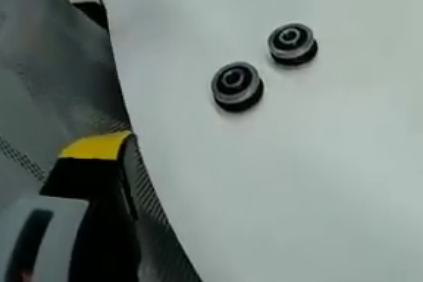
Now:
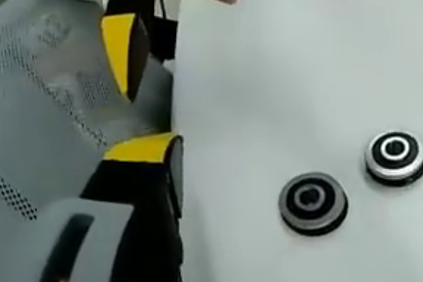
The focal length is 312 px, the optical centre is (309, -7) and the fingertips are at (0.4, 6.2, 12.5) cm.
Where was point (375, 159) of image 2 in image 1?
[275, 45]
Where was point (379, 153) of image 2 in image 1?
[278, 40]
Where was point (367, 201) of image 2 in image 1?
[275, 79]
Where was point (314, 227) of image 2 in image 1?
[238, 100]
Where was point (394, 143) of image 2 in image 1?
[289, 33]
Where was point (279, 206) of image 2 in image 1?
[211, 89]
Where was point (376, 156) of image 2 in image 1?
[276, 42]
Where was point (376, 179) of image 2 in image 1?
[279, 61]
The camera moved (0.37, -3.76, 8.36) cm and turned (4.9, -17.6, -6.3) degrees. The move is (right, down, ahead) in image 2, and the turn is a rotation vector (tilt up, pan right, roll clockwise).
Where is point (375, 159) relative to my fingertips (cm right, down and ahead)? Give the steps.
Match in image 1: (275, 45)
Lens distortion: too large to triangulate
Depth ~ 17.8 cm
Right of the camera ~ 4.2 cm
Down from the camera ~ 10.7 cm
From the fingertips = (right, down, depth) - fingertips = (4.2, 10.7, 17.8) - (0.4, 6.2, 12.5) = (3.8, 4.5, 5.3) cm
If I closed now, would that point be between the fingertips? no
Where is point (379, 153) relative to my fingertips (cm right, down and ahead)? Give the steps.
Match in image 1: (278, 40)
Lens distortion: too large to triangulate
Depth ~ 18.0 cm
Right of the camera ~ 4.5 cm
Down from the camera ~ 10.4 cm
From the fingertips = (right, down, depth) - fingertips = (4.5, 10.4, 18.0) - (0.4, 6.2, 12.5) = (4.1, 4.2, 5.5) cm
If I closed now, would that point be between the fingertips? no
